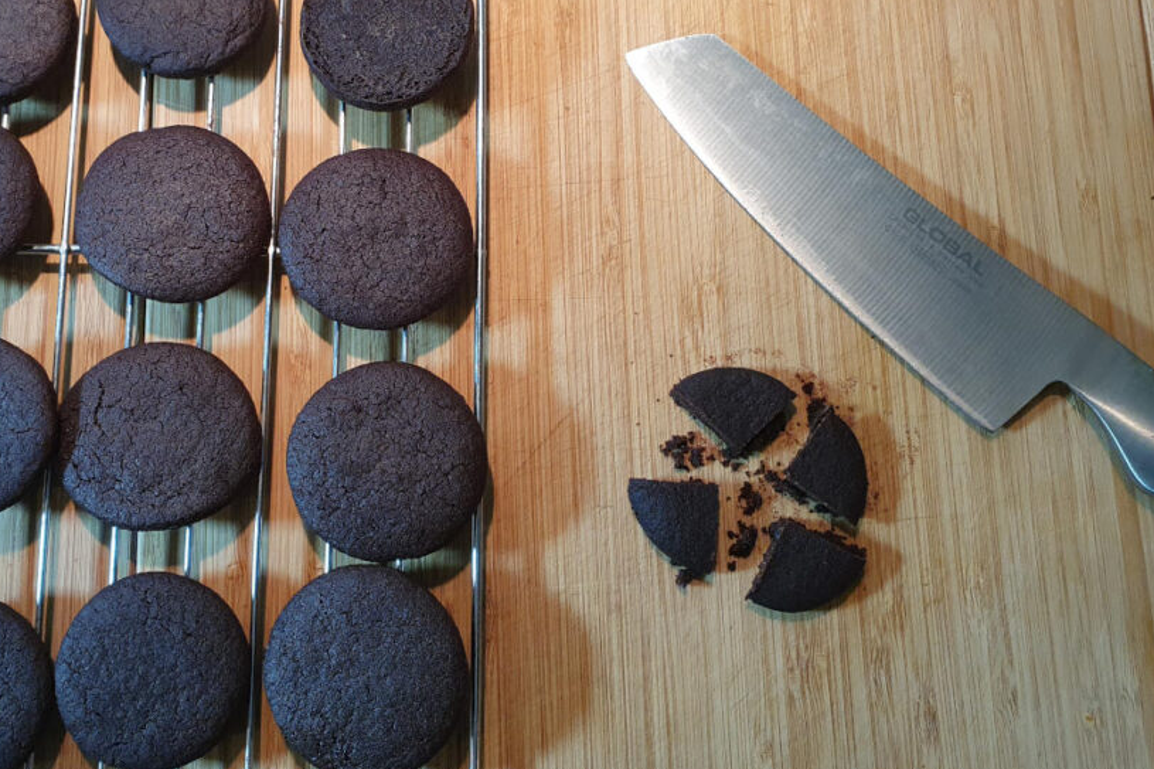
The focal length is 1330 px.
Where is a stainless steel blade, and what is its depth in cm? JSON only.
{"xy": [868, 235], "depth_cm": 37.9}
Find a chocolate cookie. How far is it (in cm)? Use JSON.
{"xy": [367, 674], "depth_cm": 35.3}
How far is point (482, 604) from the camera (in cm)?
37.2
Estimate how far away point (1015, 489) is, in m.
0.38
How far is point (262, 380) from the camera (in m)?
0.38
